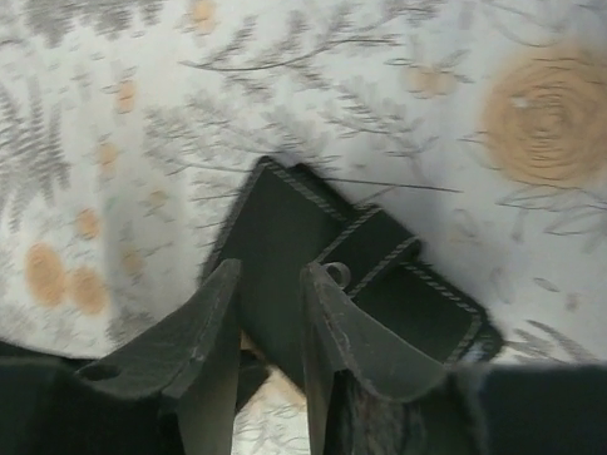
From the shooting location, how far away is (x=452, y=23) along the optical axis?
186 mm

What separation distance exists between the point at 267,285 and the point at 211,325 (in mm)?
122

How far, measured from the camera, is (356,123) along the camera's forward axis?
0.209 m

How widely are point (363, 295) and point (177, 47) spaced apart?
14.5 cm

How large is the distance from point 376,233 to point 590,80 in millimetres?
83

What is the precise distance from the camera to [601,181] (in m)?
0.172

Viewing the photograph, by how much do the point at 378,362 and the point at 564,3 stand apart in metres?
0.144

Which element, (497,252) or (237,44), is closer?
(497,252)

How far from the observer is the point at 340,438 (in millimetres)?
65

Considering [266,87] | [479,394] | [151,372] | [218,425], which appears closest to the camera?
[479,394]

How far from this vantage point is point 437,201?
0.198m

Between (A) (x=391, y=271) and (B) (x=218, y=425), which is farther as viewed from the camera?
(A) (x=391, y=271)

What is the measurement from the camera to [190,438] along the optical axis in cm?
6.4

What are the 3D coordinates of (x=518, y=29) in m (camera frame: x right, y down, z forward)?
(0.069, -0.064, 0.176)

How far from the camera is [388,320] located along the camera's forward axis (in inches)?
7.55

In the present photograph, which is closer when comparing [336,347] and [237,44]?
[336,347]

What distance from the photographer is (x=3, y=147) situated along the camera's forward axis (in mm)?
331

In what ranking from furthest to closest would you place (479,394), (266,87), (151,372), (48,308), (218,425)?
(48,308) → (266,87) → (218,425) → (151,372) → (479,394)

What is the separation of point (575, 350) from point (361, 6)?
5.55 inches

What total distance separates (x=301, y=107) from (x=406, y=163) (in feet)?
0.164

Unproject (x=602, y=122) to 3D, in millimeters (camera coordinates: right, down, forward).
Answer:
(91, -32, 169)

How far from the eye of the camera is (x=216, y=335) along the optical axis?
0.306 feet

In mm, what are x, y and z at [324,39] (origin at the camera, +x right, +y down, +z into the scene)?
(8, -74, 210)
